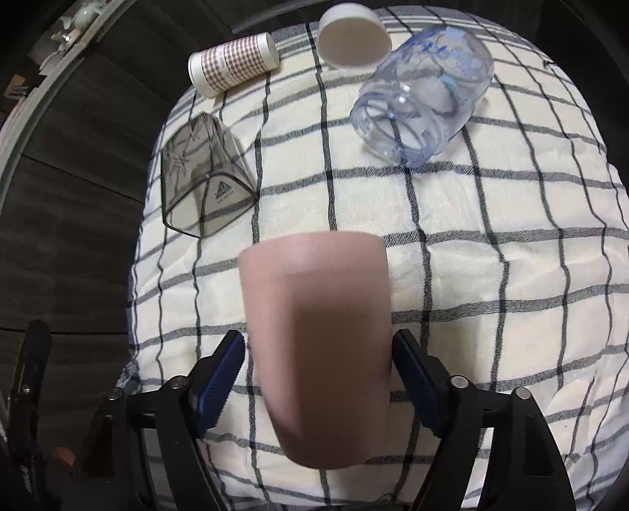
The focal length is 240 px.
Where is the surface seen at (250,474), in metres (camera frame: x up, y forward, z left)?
(-0.181, 0.152, 0.060)

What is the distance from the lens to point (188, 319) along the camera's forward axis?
19.2cm

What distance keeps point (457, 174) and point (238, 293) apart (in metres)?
0.183

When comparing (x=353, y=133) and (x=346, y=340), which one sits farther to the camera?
(x=353, y=133)

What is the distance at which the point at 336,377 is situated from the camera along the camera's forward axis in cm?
8.5

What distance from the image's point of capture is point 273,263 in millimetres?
85

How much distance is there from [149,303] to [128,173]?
0.612 metres

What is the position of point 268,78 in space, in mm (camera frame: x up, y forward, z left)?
(224, 212, 58)

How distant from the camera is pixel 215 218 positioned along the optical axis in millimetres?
195

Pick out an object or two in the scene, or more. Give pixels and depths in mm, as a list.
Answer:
- cloth (491, 315): 120 mm
- cup (314, 346): 83 mm

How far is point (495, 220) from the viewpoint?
0.127 metres

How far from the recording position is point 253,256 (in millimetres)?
90

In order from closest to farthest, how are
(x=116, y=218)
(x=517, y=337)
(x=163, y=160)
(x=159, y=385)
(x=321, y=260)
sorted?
1. (x=321, y=260)
2. (x=517, y=337)
3. (x=163, y=160)
4. (x=159, y=385)
5. (x=116, y=218)

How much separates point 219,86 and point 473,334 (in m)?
0.339

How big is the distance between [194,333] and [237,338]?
0.117m

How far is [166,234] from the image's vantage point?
0.716 ft

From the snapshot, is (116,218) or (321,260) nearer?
(321,260)

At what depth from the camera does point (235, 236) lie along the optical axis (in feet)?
0.611
